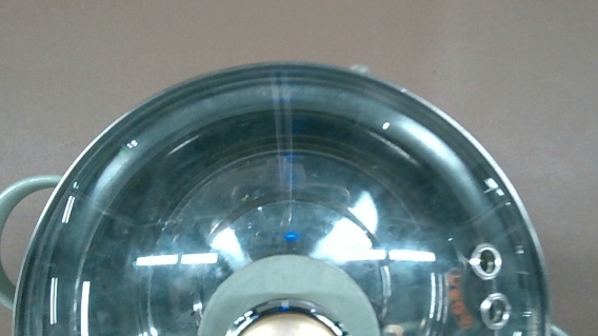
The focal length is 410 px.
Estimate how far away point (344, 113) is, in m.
0.168
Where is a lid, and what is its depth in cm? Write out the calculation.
Position in the image: (293, 222)
Edges: (25, 262), (540, 262)
Apparent span = 540 - 25 = 515 px
True span: about 20.2 cm
Depth = focal length * true span / apparent span = 410 * 20.2 / 515 = 16.1 cm
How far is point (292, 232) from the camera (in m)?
0.165
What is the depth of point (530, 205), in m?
0.324
